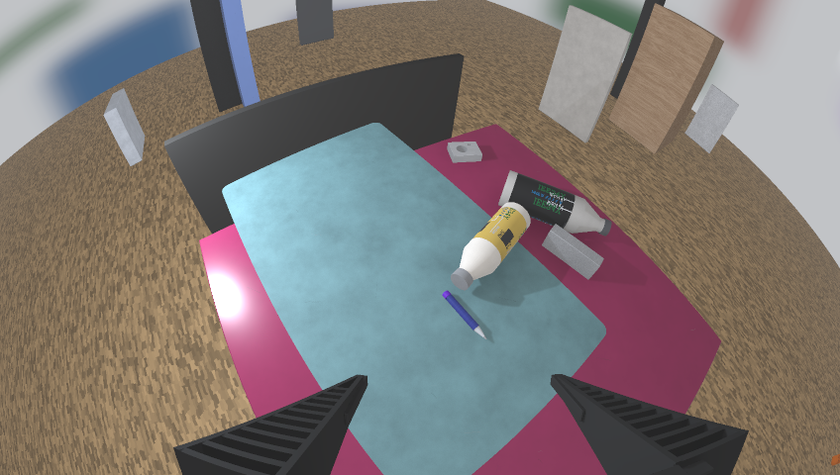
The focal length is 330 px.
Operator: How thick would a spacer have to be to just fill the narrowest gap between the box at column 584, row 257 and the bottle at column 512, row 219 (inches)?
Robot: 1.4
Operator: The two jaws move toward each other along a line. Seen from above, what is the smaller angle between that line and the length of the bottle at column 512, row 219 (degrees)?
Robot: 53
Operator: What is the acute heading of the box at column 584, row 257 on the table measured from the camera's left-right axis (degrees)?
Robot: 43
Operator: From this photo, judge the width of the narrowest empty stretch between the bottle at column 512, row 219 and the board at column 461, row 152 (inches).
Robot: 6.2
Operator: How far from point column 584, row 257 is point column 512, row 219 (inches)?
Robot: 5.4
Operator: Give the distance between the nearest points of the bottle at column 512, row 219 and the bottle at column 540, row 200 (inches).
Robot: 0.5
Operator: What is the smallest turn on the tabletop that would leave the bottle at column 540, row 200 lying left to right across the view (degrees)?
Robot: 23
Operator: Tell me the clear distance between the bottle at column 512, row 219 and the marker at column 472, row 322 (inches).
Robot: 0.5
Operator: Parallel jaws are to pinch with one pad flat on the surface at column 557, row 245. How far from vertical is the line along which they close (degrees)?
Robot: 90
